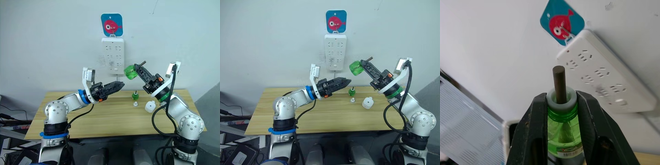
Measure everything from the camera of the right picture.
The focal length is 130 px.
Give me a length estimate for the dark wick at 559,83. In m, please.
0.025 metres
